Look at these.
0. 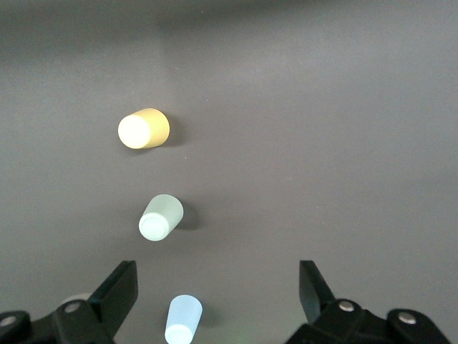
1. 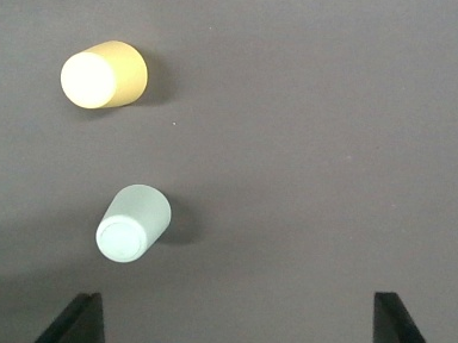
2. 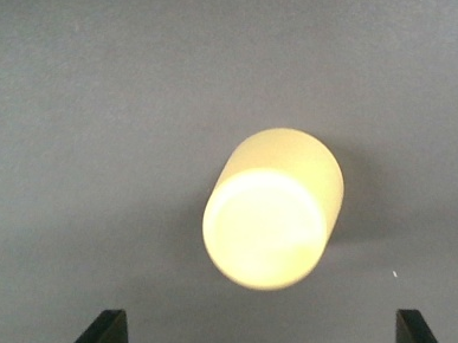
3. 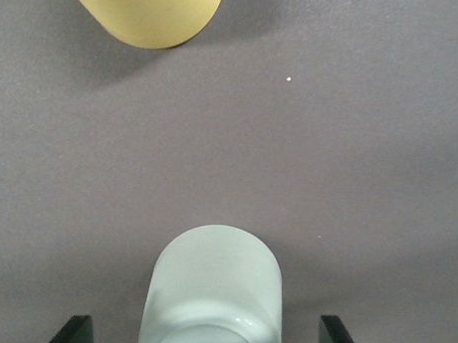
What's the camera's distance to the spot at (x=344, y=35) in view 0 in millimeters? 503 millimetres
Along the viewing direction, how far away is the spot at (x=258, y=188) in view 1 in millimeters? 580 millimetres
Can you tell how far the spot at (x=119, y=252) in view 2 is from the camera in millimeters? 313 millimetres
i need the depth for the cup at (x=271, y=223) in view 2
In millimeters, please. 206 millimetres
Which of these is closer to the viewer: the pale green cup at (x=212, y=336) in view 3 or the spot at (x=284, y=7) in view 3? the pale green cup at (x=212, y=336) in view 3
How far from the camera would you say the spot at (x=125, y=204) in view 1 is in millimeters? 542 millimetres
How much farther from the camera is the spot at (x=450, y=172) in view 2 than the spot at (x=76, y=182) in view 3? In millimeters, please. 52 millimetres
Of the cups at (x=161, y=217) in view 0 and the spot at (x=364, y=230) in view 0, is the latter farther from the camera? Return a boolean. true
